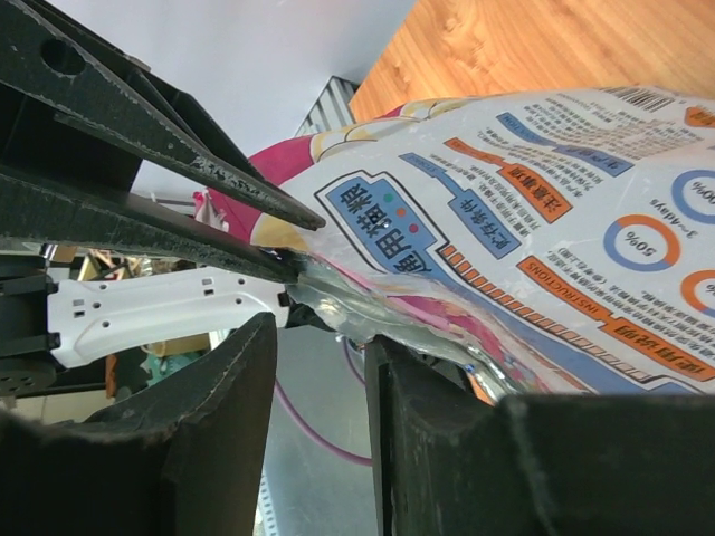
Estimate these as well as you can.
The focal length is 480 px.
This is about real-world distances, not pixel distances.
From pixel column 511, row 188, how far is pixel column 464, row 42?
Roughly 34.4cm

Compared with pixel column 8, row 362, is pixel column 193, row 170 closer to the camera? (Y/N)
Y

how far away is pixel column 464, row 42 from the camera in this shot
Roughly 47.5cm

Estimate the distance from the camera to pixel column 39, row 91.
Roughly 11.2cm

